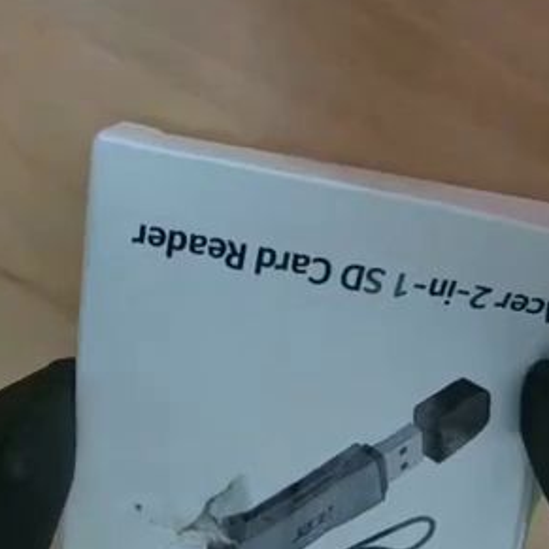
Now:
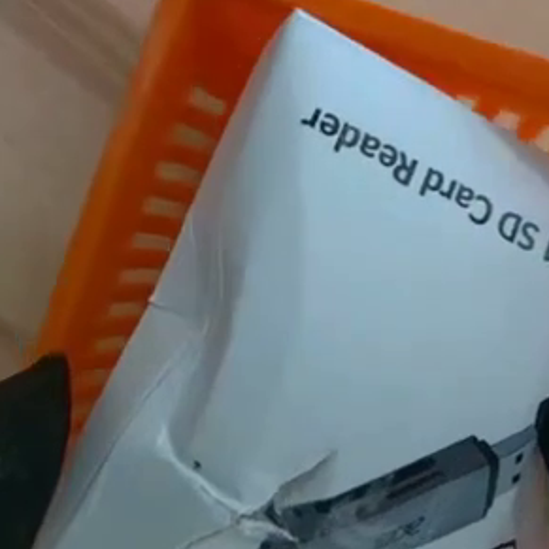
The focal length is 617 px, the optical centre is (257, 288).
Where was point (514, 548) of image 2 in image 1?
moved
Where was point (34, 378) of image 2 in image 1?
on the gripper
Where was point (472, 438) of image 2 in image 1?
moved
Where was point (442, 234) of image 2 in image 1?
moved
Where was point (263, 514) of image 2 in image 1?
moved
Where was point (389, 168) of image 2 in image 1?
moved
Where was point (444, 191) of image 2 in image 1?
moved
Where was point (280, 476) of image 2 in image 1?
moved
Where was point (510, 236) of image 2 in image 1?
moved
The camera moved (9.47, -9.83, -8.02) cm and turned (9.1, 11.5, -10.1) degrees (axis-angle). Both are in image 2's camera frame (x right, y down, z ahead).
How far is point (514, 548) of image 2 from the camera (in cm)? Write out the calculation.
Same point in image 1: it moved, so can't triangulate
Estimated depth ≈ 10.8 cm
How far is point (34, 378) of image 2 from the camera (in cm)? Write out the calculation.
Same point in image 1: it moves with the camera, so can't triangulate
Estimated depth ≈ 9.4 cm
